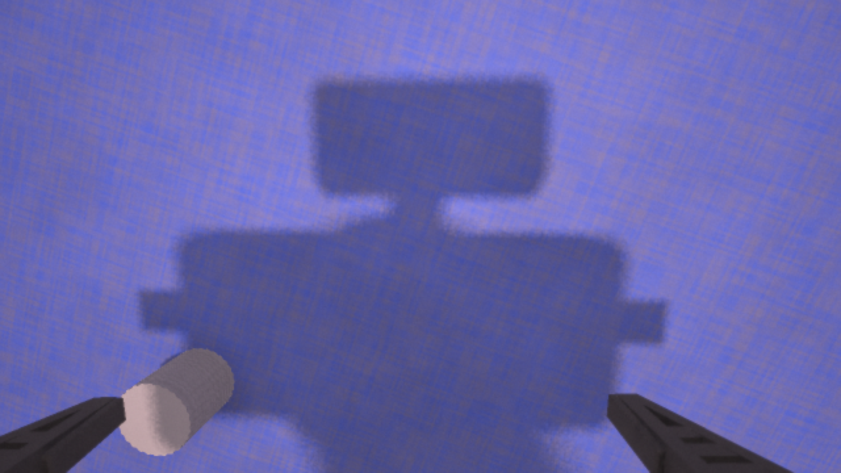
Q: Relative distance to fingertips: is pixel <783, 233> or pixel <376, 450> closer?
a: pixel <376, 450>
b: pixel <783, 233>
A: a
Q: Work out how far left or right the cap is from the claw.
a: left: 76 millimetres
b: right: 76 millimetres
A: a
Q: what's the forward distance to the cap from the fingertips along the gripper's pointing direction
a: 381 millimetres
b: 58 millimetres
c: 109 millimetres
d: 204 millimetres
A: b
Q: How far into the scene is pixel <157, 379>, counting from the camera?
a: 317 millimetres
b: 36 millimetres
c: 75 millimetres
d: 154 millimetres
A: d
